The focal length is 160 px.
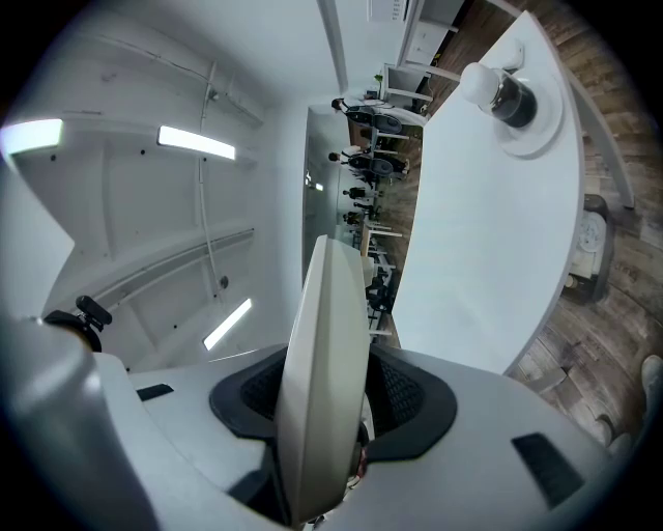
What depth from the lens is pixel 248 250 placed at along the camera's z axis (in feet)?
11.804

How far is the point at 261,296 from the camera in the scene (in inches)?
163.98

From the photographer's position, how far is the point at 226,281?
6.893 ft

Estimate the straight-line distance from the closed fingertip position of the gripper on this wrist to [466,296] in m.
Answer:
0.363

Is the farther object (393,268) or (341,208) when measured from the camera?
(341,208)

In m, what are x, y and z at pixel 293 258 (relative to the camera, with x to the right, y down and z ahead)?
(-0.919, -0.255, 3.598)

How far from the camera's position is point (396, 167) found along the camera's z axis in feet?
9.089

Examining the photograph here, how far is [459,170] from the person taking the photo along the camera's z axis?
1.015 feet

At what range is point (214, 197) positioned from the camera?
7.429 ft

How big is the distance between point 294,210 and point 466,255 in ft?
10.835

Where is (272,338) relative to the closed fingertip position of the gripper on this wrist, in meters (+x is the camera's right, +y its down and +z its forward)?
(-2.026, 2.297, 4.764)

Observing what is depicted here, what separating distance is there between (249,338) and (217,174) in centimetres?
400.1

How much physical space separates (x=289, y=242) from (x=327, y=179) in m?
3.461

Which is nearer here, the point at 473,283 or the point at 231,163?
the point at 473,283

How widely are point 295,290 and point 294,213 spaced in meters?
1.932

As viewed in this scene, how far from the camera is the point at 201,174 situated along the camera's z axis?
4.849 feet

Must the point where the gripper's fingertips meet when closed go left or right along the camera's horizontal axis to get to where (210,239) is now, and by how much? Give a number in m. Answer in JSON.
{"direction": "left", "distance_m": 2.178}

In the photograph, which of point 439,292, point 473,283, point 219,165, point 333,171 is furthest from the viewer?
point 333,171

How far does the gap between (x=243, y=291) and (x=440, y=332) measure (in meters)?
4.120

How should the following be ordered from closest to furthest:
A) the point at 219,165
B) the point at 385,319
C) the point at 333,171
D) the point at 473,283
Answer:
the point at 473,283 → the point at 219,165 → the point at 385,319 → the point at 333,171

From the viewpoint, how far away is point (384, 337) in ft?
10.406

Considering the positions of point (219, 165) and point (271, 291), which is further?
point (271, 291)

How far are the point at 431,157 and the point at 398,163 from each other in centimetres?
308.1

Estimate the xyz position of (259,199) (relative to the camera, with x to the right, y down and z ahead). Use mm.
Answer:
(-1642, -1570, 3139)

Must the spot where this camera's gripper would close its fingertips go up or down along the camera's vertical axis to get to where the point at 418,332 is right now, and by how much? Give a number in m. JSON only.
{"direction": "down", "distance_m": 0.170}

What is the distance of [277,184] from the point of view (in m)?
2.973

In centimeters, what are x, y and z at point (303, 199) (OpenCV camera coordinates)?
(-61.7, -145.5, 304.8)
